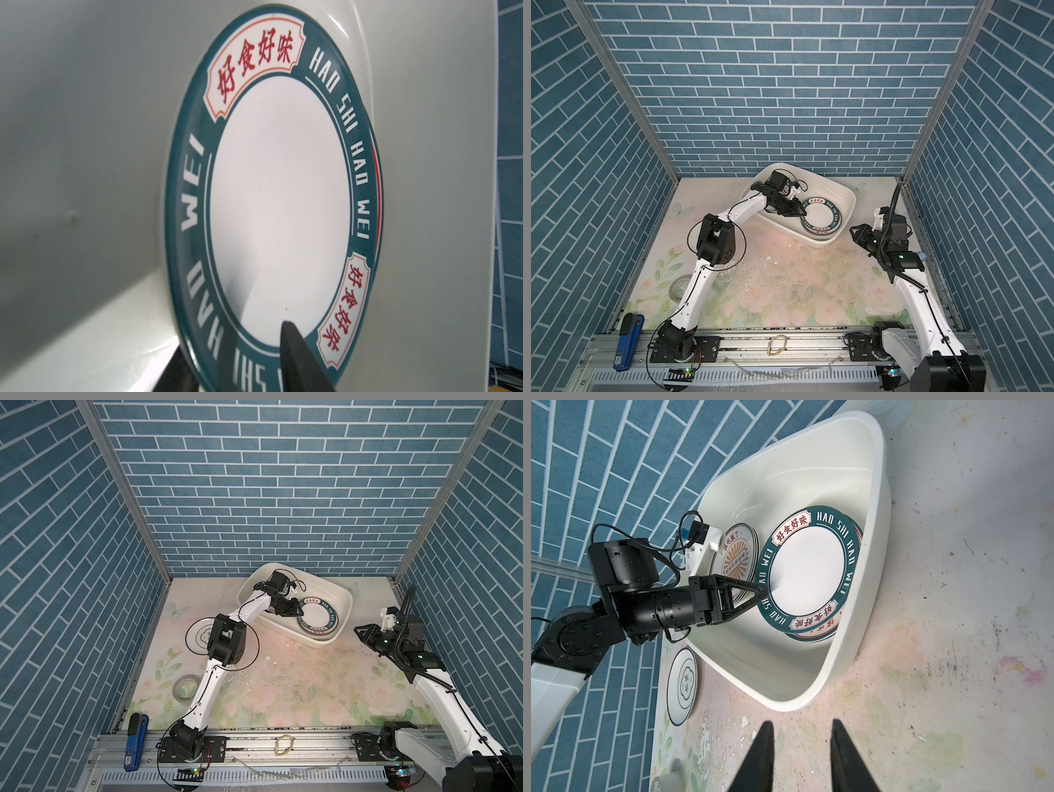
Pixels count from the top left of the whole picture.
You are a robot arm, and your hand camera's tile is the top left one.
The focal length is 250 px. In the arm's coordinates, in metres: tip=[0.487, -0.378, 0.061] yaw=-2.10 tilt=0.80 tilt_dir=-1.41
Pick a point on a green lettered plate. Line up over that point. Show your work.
Green lettered plate: pixel (280, 196)
Where the gripper would land: (230, 329)
Error right in the image ≈ 0.045 m
Error up in the image ≈ 0.047 m
Image right, in the arm's axes = (cos(yaw), sin(yaw)) = (cos(-2.10), sin(-2.10)) = (-0.505, -0.863)
Image up, in the arm's axes = (-sin(yaw), cos(yaw)) = (0.863, -0.505)
Move = error right × image right + error up × image up = 0.045 × (-0.505, -0.863) + 0.047 × (0.863, -0.505) = (0.018, -0.063) m
Goal = tip + move = (0.487, -0.378) + (0.018, -0.063) = (0.505, -0.441) m
Length of the move = √(0.018² + (-0.063)²) = 0.066 m
Lined up before moving (within 0.02 m)? 0.066 ≥ 0.02, so no
